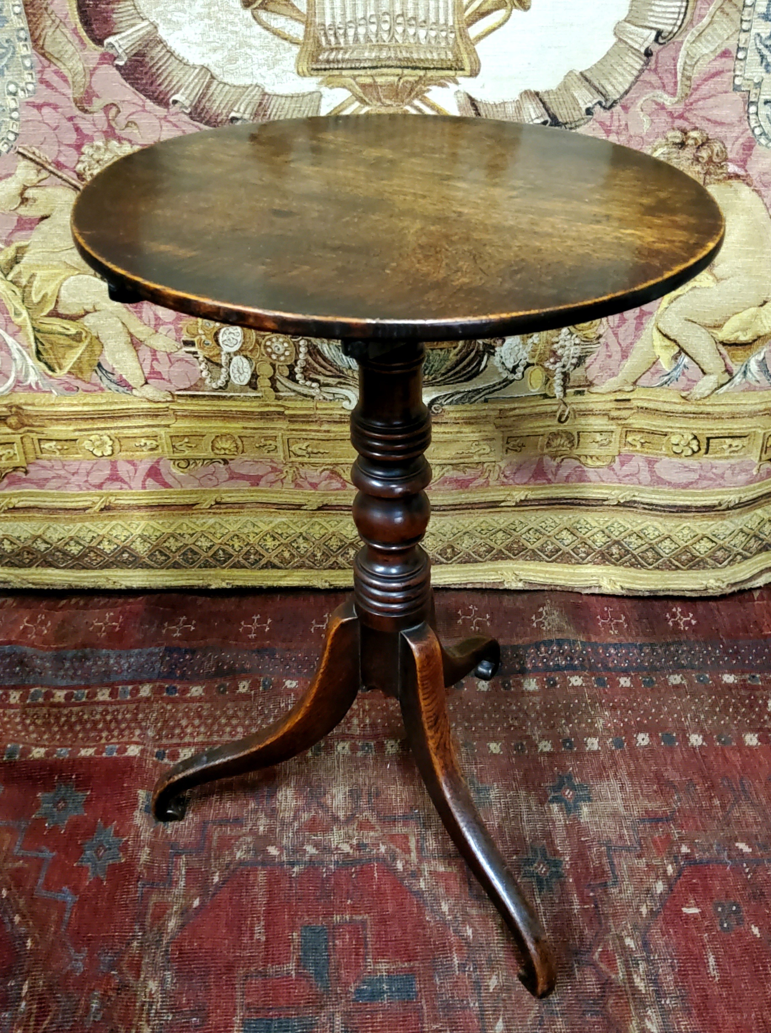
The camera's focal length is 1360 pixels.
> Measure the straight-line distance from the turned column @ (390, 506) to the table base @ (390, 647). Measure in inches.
7in.
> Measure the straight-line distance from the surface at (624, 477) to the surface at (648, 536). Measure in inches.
4in.
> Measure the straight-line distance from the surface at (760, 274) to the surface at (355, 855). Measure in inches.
33in.
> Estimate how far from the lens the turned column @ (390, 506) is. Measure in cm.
134cm.
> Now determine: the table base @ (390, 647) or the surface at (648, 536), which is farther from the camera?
The surface at (648, 536).
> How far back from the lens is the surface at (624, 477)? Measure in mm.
1766mm.
